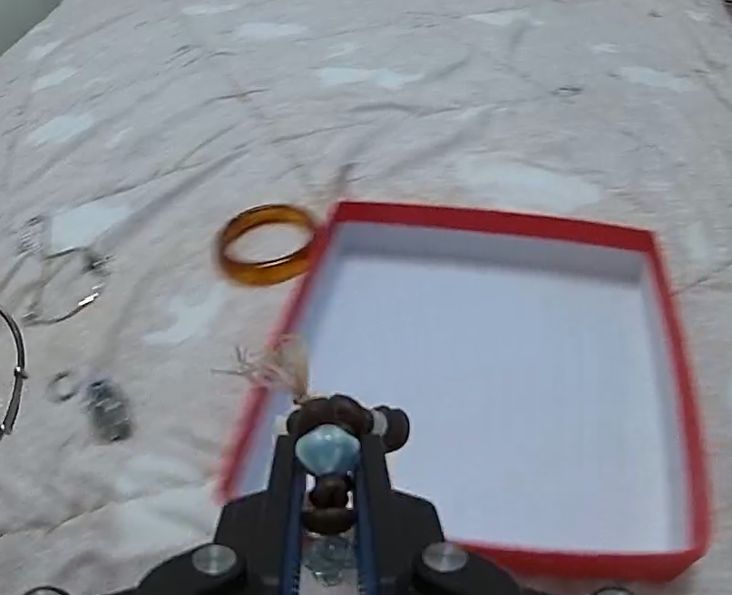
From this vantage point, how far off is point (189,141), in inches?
20.0
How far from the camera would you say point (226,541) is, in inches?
3.3
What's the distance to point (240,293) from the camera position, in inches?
13.8
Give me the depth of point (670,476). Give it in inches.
9.1
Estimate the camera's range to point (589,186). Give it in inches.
15.9
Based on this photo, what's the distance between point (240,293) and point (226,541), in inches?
10.9
